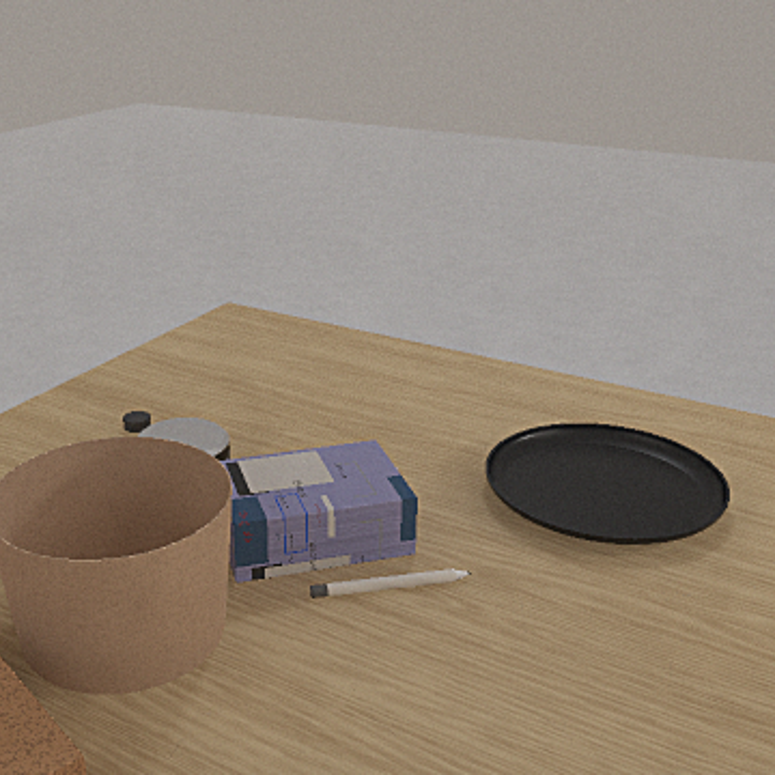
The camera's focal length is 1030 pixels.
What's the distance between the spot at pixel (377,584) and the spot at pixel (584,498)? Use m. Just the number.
0.221
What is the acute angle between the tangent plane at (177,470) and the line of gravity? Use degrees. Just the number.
5
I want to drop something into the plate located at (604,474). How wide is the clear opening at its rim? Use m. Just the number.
0.194
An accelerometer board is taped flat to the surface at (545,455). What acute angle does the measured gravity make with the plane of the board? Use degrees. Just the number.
88
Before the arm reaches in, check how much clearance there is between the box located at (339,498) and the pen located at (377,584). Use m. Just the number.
0.027
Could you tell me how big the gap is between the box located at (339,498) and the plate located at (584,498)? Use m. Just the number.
0.087
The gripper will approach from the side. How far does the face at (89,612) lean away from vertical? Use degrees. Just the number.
5
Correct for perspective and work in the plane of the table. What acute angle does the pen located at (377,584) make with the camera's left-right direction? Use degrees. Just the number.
15
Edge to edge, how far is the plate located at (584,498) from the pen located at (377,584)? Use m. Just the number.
0.082
